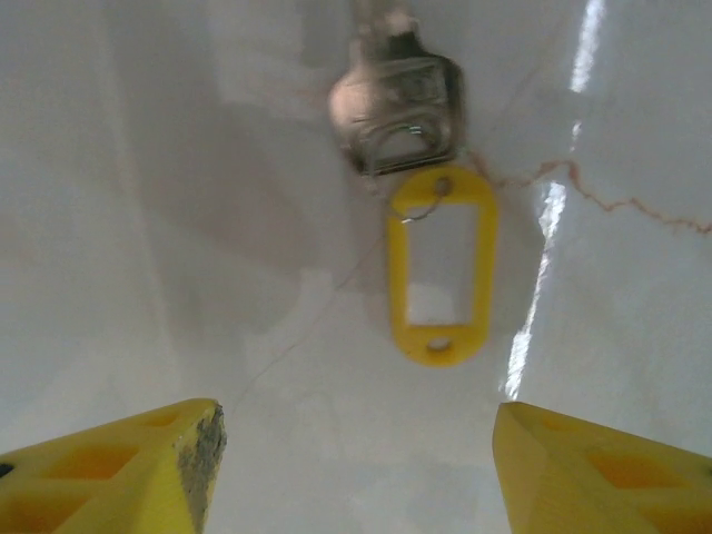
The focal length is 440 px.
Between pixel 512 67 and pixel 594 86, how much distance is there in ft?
0.053

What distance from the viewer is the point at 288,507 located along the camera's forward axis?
0.137m

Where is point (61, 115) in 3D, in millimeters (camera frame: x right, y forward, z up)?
(-59, 87, 30)

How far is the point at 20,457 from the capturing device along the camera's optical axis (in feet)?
0.219

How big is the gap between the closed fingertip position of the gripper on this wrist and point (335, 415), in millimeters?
27

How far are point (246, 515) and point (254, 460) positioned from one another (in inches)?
1.04

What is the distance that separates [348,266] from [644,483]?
0.066 m

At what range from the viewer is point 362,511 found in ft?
0.447

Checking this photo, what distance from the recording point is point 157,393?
0.387 ft

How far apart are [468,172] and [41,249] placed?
0.319 ft

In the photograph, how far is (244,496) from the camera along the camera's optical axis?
0.136 meters

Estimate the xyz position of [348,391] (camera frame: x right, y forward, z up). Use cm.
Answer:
(-0.1, 11.5, -3.3)

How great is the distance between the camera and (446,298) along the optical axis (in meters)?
0.101

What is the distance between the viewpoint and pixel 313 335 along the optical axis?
10.7cm

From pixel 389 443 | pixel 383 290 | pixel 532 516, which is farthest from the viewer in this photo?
pixel 389 443

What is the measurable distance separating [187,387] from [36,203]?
57mm

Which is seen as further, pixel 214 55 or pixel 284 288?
pixel 284 288

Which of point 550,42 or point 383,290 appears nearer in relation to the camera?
point 550,42

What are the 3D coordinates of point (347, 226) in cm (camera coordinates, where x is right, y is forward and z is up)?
(-0.1, 9.5, 0.9)

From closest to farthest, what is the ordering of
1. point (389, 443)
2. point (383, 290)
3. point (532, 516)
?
point (532, 516)
point (383, 290)
point (389, 443)

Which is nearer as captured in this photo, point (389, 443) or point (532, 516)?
point (532, 516)

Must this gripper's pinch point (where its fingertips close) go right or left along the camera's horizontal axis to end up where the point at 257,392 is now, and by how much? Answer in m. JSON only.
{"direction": "left", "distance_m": 0.027}

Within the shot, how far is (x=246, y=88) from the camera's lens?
0.273 ft

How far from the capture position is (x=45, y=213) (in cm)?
9.6

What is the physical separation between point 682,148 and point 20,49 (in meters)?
0.129

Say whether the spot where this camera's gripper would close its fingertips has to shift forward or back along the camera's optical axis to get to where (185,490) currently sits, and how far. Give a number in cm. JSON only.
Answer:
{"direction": "back", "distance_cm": 1.8}

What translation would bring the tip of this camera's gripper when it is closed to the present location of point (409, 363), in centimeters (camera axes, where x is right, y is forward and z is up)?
(1.3, 1.6, 0.9)
